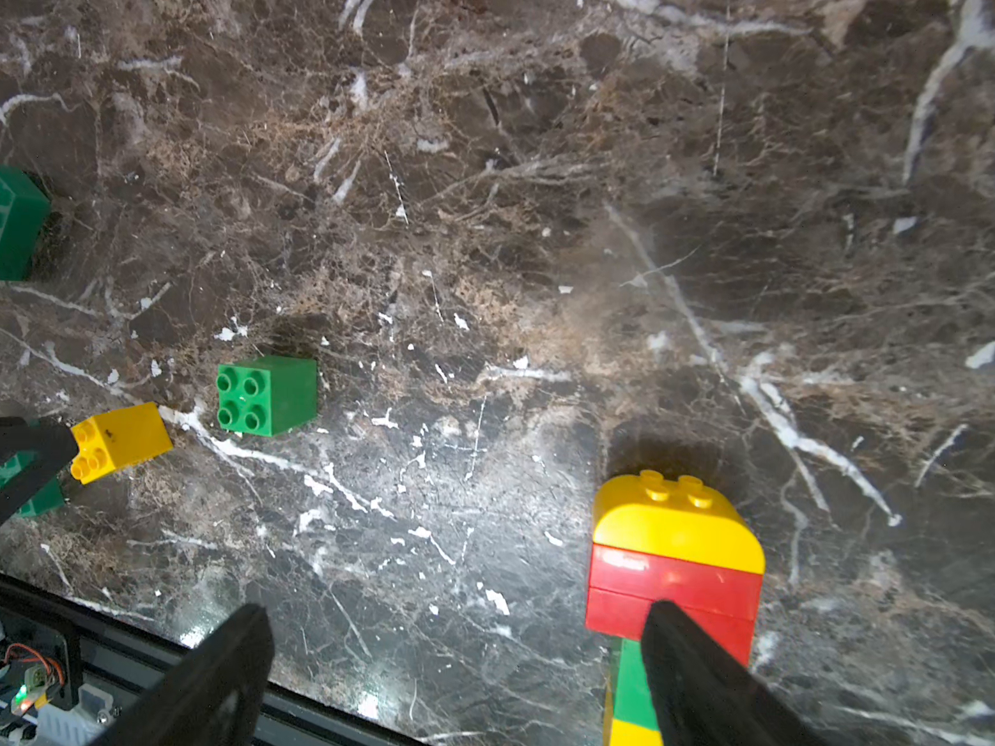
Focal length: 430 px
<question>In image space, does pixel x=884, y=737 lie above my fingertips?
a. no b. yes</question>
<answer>a.</answer>
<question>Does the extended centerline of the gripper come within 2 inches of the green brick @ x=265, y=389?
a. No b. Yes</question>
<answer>a.</answer>
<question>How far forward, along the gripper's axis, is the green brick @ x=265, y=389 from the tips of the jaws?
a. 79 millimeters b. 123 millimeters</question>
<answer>b.</answer>
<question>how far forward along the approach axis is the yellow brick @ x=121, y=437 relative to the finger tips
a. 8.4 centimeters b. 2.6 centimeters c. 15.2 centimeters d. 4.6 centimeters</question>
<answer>c.</answer>
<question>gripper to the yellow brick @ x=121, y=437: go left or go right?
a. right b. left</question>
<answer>b.</answer>
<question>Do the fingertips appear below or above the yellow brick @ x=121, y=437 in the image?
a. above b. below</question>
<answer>b.</answer>
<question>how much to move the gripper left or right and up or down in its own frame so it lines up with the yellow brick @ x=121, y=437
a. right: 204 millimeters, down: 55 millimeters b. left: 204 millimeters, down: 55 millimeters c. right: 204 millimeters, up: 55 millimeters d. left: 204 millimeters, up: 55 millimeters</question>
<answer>b.</answer>
